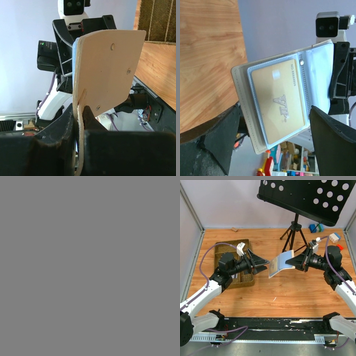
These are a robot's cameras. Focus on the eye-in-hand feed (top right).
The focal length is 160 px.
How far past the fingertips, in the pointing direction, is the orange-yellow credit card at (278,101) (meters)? That'd be 0.019m.
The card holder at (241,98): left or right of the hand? left
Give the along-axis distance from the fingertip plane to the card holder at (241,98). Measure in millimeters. Roughly 10mm ahead of the tips.
